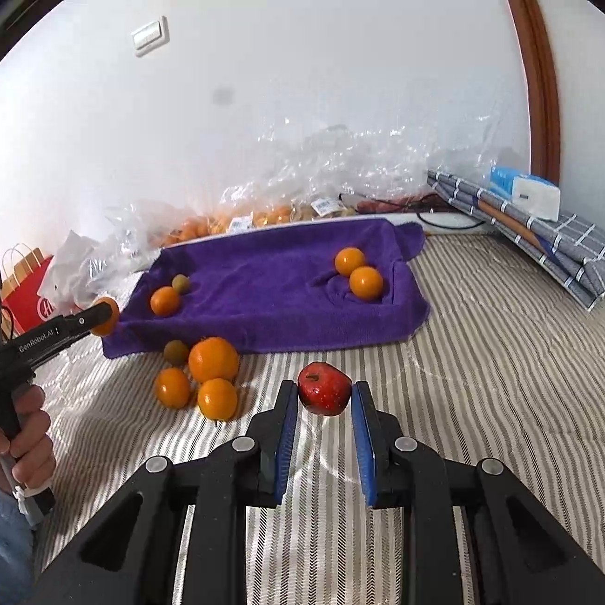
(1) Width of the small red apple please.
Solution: About 2.3cm.
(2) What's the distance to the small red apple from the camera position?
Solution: It's about 11.1cm away.
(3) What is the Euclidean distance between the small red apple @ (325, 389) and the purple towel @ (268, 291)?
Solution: It's about 23.5cm.
